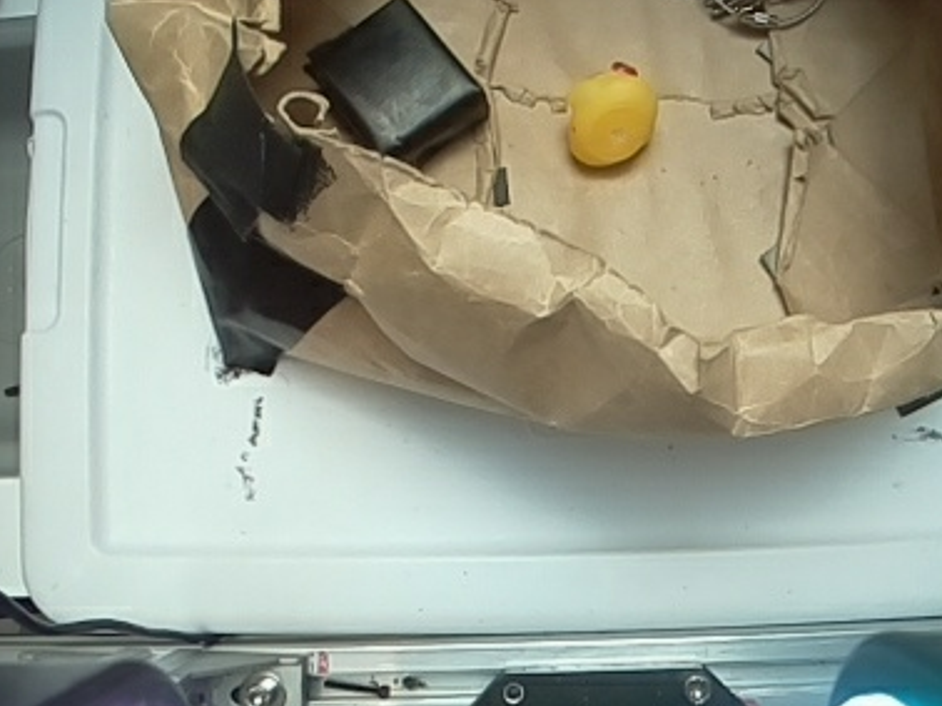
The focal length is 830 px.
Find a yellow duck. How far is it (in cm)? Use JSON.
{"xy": [611, 116], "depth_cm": 27.5}
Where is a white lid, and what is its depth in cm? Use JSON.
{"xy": [606, 507], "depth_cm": 28.4}
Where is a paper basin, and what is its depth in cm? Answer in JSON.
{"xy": [554, 305], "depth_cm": 17.9}
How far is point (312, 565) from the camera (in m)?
0.28
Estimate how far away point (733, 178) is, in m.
0.29
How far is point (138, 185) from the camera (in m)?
0.30
